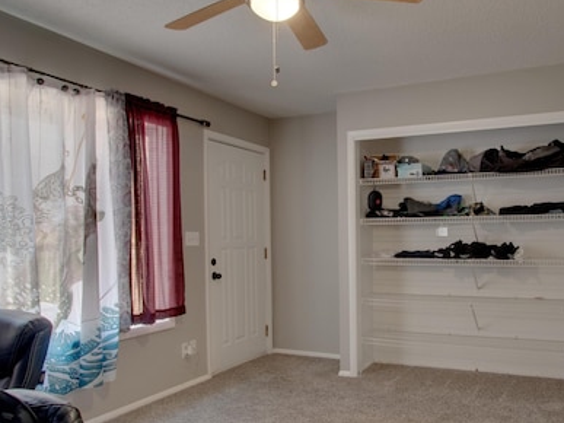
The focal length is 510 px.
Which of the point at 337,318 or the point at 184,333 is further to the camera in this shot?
the point at 337,318

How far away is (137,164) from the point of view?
375cm

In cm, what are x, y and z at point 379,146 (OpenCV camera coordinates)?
(95, -62, 498)

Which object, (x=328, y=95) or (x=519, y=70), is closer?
(x=519, y=70)

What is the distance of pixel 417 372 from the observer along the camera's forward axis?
175 inches

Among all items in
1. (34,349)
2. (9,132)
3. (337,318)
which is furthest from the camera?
(337,318)

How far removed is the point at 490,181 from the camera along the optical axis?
4472 mm

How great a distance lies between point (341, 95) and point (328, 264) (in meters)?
1.69

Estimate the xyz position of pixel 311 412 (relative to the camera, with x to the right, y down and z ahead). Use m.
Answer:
(0.21, 1.42, 3.53)

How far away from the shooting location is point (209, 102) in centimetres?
472

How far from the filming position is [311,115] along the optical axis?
5.40 metres

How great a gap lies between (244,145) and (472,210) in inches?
89.3

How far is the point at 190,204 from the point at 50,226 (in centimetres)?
137

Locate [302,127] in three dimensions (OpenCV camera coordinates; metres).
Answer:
(0.22, -0.87, 5.45)

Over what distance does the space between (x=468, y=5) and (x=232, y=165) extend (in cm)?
273

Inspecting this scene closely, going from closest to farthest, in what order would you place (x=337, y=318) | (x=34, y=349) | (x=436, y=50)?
(x=34, y=349) < (x=436, y=50) < (x=337, y=318)

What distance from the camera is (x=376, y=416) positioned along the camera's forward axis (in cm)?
339

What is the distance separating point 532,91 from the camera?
3.92 metres

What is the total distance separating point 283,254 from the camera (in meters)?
5.51

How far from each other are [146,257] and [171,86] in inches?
56.2

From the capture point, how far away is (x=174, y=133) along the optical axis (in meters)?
4.14

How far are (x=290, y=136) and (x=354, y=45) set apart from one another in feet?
6.87

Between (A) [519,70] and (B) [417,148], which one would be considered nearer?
(A) [519,70]
